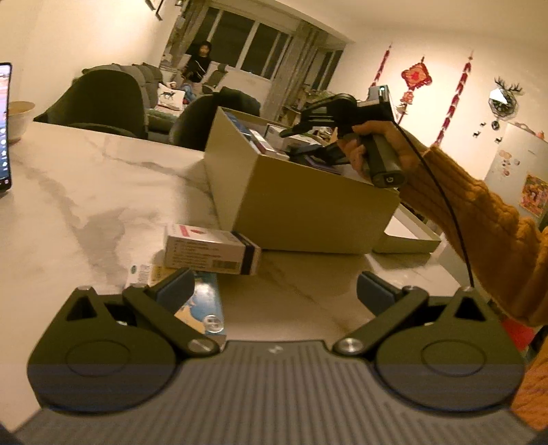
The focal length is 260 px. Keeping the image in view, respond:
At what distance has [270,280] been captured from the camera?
0.257 meters

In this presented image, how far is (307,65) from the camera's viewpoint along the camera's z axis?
4.443 m

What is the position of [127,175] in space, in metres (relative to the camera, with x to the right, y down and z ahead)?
(-0.214, -0.052, 0.323)

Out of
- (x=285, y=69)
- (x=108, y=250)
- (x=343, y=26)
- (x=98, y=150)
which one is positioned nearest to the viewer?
(x=108, y=250)

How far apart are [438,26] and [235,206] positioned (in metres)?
3.337

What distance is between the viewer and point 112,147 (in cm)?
37.9

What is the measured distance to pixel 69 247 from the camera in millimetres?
176

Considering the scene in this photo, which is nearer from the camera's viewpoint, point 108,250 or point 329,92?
point 108,250

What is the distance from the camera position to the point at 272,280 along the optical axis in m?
0.258

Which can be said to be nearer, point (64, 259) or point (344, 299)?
point (64, 259)

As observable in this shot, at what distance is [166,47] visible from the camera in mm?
3288

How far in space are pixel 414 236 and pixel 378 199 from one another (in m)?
0.312

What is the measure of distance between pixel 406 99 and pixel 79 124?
9.851 ft

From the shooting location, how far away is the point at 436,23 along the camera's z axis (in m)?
1.891

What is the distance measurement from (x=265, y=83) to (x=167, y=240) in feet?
16.725

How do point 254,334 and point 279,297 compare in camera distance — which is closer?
point 254,334

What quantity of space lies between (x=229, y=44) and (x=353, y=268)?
513.2cm

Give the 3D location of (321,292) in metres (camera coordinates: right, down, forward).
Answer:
(0.051, 0.089, 0.270)

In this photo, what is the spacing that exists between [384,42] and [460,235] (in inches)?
148.06

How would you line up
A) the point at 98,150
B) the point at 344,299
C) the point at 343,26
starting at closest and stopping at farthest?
1. the point at 344,299
2. the point at 98,150
3. the point at 343,26

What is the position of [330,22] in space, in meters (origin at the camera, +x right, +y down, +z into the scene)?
(0.844, -2.926, 3.106)

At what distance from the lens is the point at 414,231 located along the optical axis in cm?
55.4

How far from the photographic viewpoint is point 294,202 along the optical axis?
0.270 meters
